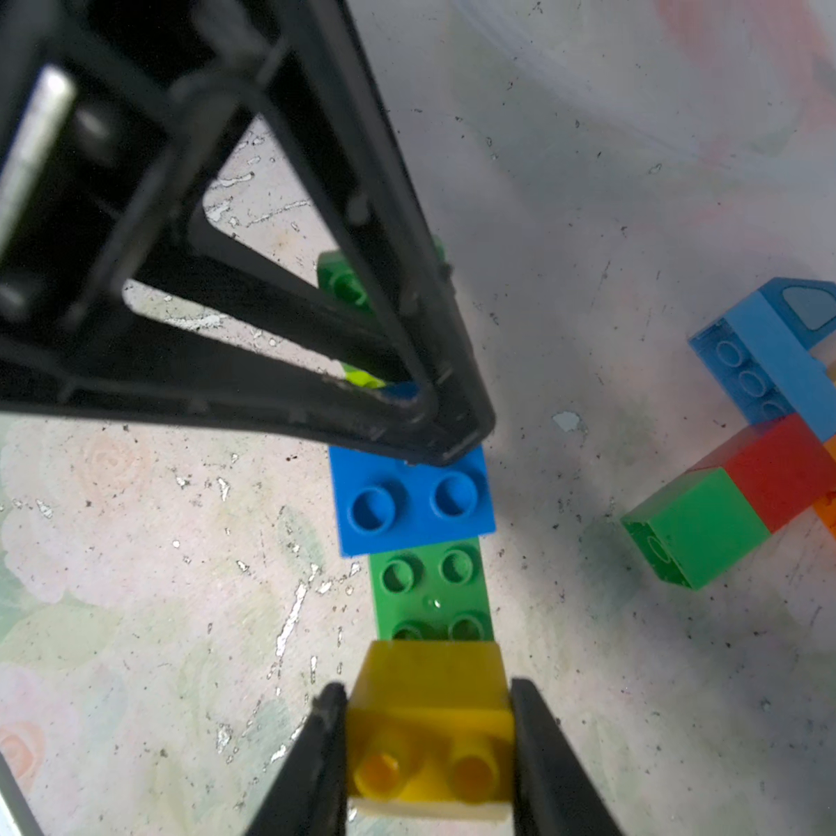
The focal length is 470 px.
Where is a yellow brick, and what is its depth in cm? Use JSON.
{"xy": [430, 730], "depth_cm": 8.2}
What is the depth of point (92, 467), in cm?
24.2
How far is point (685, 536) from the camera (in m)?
0.193
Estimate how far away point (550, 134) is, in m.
0.264
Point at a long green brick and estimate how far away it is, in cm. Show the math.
Location: (430, 593)
Edge pixels: (374, 604), (486, 588)
Span in pixels = √((486 - 374)² + (604 - 588)²) = 113 px
True span ≈ 2.6 cm
Distance = focal length · true span / span in pixels = 470 · 2.6 / 113 = 10.8 cm
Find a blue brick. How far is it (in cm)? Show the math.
Location: (411, 499)
Edge pixels: (335, 502), (488, 484)
Span in pixels = √((488 - 335)² + (502 - 484)²) = 154 px
True span ≈ 3.1 cm
Distance = focal length · true span / span in pixels = 470 · 3.1 / 154 = 9.5 cm
